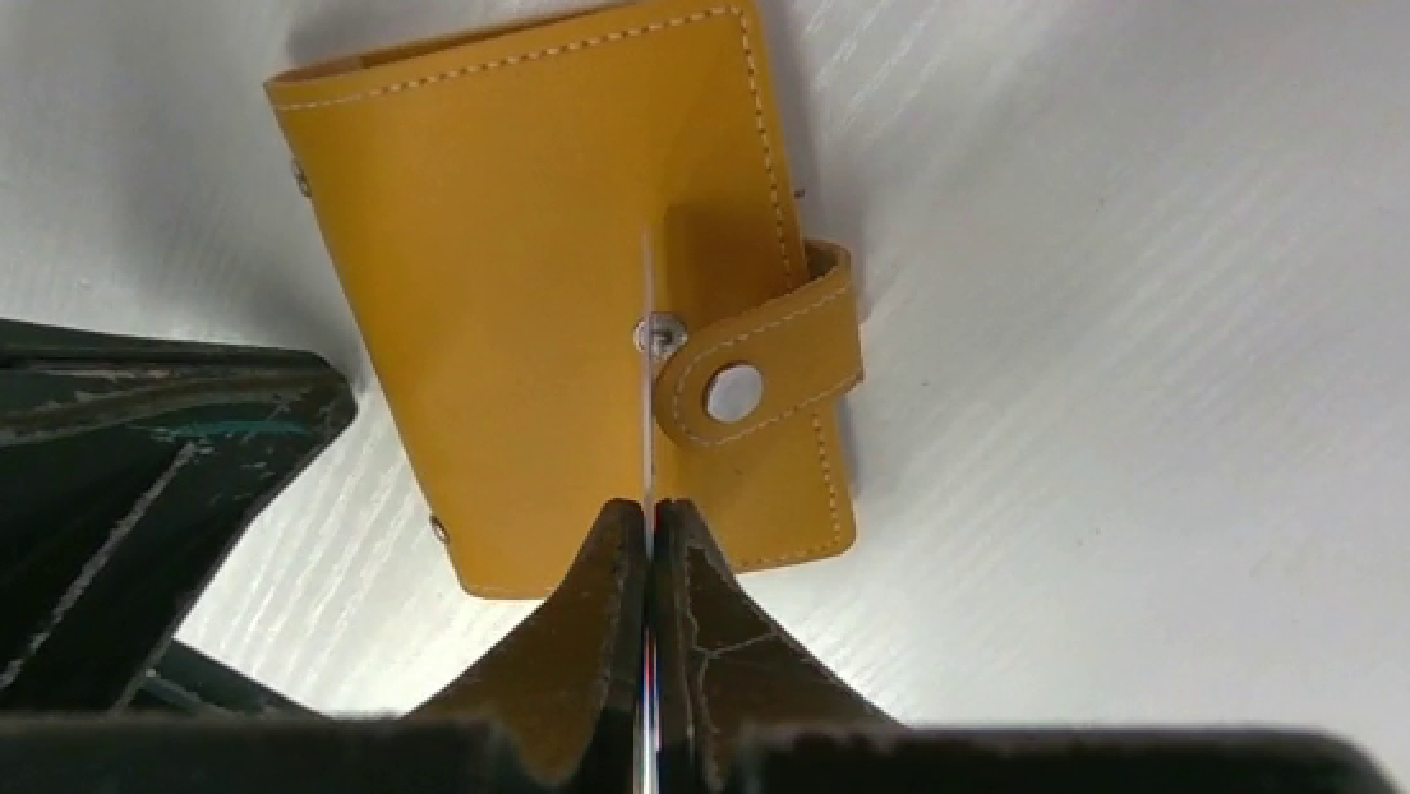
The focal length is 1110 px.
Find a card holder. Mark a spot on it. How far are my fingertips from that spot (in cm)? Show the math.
Where the fingertips would meet: pixel (649, 522), depth ≈ 15.0 cm
Card holder: pixel (527, 149), depth ≈ 16.4 cm
Forward = object depth - fingertip depth = 16.4 - 15.0 = 1.4 cm
Right of the fingertips ≈ -1.8 cm
Down from the fingertips ≈ -5.4 cm
Straight-line distance = √(forward² + right² + down²) = √(1.4² + (-1.8)² + (-5.4)²) = 5.9 cm
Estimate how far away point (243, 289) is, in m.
0.203
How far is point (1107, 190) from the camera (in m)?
0.171
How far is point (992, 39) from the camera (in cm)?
16.2
